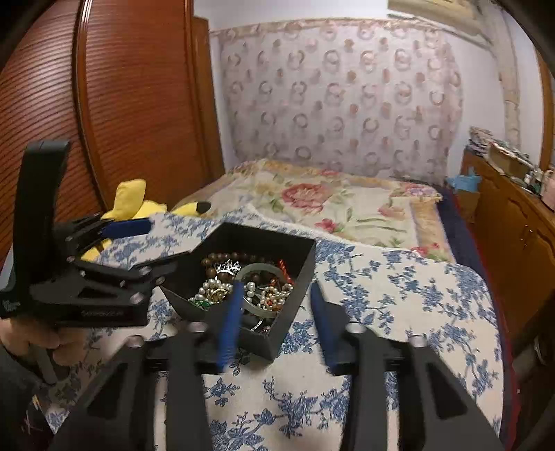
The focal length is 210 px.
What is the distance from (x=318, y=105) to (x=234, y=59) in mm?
988

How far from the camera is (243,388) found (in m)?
0.158

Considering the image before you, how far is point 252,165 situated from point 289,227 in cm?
70.8

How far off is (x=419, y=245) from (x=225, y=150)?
2098 millimetres

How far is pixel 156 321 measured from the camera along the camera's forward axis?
218mm

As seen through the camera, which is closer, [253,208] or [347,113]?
[253,208]

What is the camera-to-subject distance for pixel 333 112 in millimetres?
1649

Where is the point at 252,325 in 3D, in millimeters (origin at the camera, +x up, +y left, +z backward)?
(-95, 25, -208)

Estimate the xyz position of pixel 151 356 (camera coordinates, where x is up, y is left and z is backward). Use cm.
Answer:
(-4.6, 4.7, -6.1)

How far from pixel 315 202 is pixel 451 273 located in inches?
31.91

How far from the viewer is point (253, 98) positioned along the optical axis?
179.9cm

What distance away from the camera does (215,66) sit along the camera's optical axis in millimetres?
1633

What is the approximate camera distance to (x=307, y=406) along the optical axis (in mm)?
139

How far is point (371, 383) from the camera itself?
4.7 centimetres

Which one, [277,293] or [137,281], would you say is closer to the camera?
[137,281]

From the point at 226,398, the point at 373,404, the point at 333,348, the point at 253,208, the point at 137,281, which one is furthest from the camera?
the point at 253,208

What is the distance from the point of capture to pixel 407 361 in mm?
57

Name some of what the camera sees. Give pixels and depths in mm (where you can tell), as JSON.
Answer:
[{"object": "yellow plush toy", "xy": [138, 204], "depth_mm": 600}, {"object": "slatted wooden door", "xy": [121, 104], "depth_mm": 615}, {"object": "black open box", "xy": [264, 231], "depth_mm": 259}, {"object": "pale green bangle", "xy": [258, 268]}]
